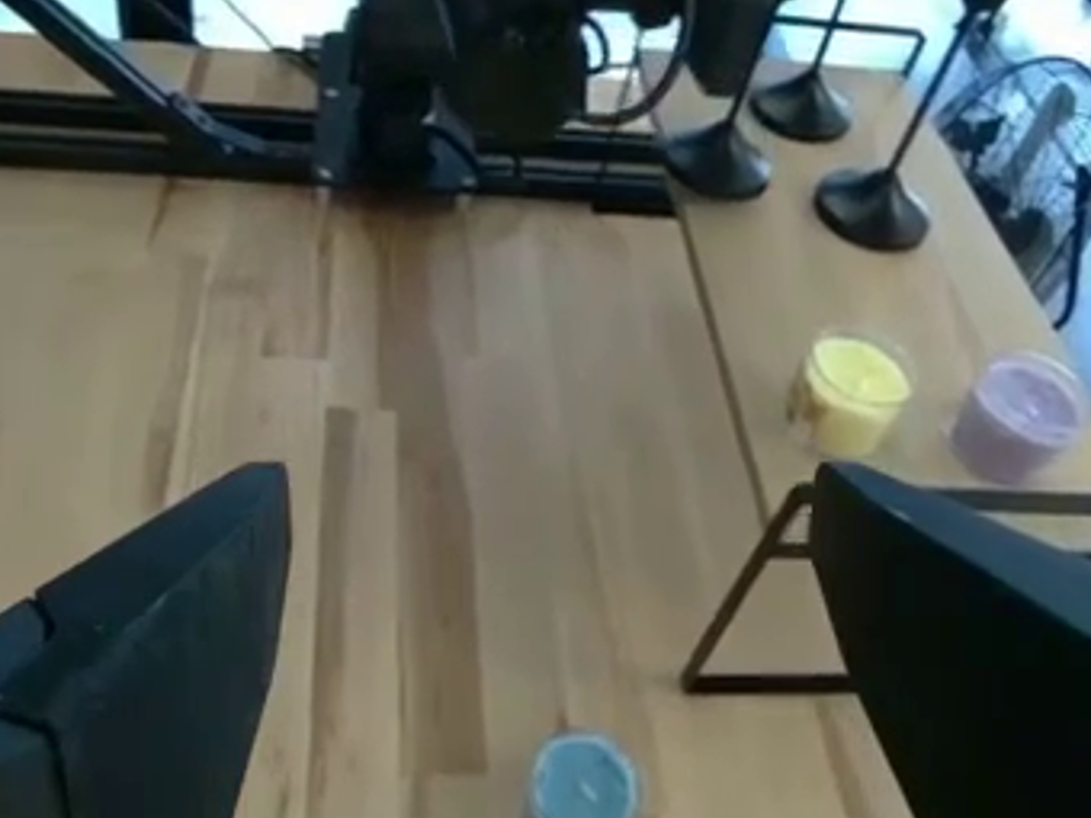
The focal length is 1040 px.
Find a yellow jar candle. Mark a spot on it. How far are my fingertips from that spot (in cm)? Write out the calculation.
Where the fingertips would meet: at (572, 499), depth ≈ 10.9 cm
Yellow jar candle: at (848, 399), depth ≈ 47.2 cm
Ahead = object depth - fingertip depth = 47.2 - 10.9 = 36.3 cm
Right of the fingertips ≈ 16.1 cm
Down from the fingertips ≈ 1.7 cm
Total distance = √(ahead² + right² + down²) = √(36.3² + 16.1² + 1.7²) = 39.7 cm
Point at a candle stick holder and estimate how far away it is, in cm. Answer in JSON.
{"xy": [797, 107], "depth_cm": 67.7}
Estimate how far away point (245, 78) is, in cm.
90.0
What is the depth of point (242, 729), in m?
0.090
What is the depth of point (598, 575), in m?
0.600
